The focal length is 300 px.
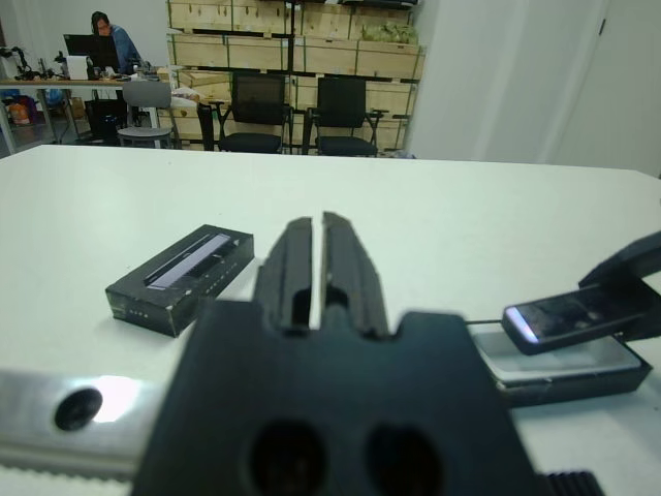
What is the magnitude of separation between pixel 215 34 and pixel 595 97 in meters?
2.257

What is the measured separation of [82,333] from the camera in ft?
0.654

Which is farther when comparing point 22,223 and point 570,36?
point 570,36

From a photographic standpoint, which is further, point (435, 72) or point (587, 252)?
point (435, 72)

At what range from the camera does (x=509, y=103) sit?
1.920 metres

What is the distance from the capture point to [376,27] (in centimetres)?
202.0

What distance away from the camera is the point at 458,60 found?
1.908 m

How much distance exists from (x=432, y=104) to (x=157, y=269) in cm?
226.6

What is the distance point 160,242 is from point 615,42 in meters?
2.232

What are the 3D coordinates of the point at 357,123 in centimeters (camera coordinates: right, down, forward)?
(30.5, -84.6, 204.2)

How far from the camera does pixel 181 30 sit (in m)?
1.976

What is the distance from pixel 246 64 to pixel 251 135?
51.5 centimetres

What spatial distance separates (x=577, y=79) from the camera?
170.4 cm

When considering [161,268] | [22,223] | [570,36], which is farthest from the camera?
[570,36]

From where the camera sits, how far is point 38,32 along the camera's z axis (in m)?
2.763

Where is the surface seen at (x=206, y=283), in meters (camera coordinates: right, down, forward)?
(-0.078, 0.025, 0.224)

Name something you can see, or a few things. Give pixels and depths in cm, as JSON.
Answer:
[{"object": "person", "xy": [124, 44], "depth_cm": 265.0}]

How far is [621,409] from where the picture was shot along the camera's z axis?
0.169 m
